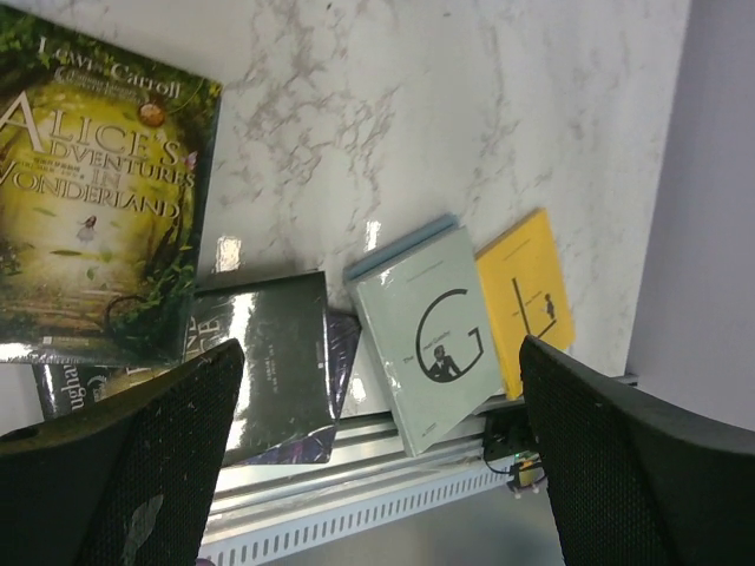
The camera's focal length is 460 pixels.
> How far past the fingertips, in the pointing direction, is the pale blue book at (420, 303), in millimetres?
The pale blue book at (420, 303): 208mm.
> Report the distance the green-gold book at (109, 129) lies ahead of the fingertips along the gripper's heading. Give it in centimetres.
Roughly 19.5cm ahead of the tips.
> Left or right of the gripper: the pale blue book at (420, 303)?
The pale blue book at (420, 303)? right.
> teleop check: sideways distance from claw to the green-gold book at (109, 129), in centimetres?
Close to 18.3cm left.
